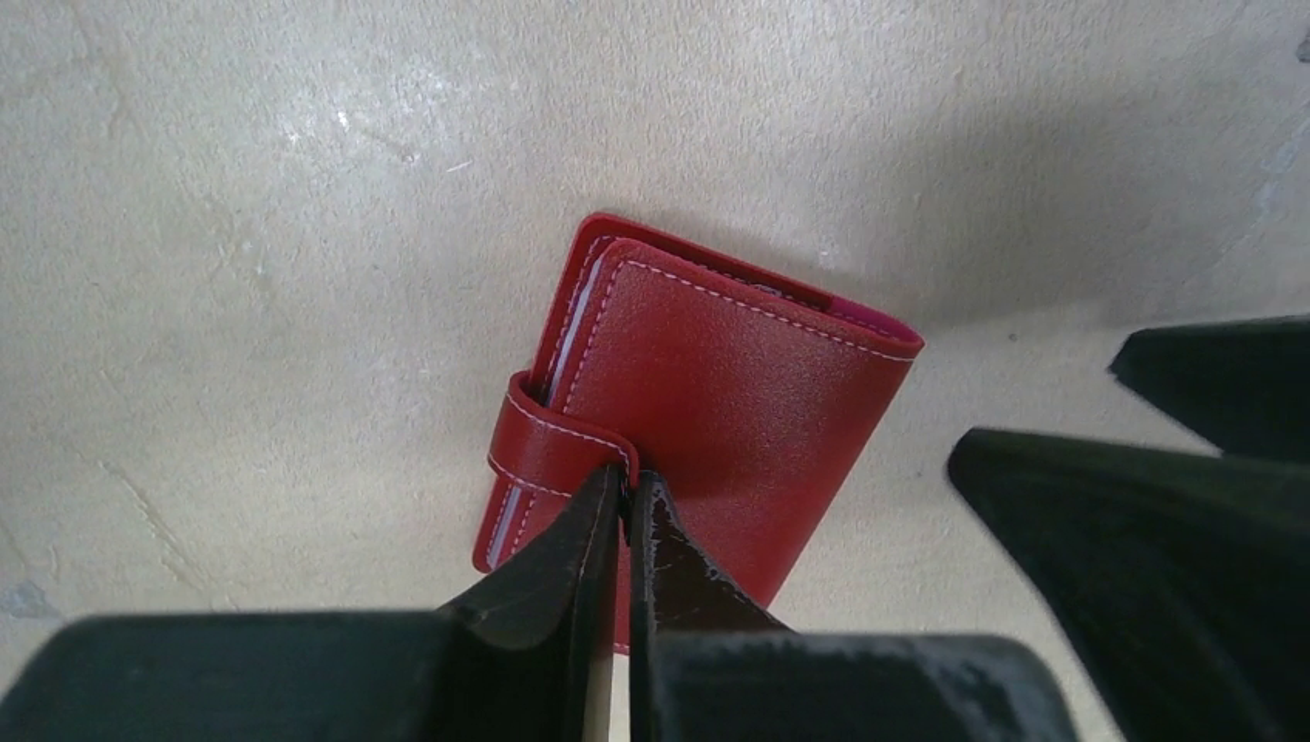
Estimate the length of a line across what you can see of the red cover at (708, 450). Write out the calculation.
Actual span ≈ 7.7 cm
Edge pixels: (512, 379), (834, 497)
Span in pixels = √((834 − 512)² + (497 − 379)²) = 343 px
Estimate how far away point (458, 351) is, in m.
0.15
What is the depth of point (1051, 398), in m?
0.16
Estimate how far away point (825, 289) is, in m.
0.15
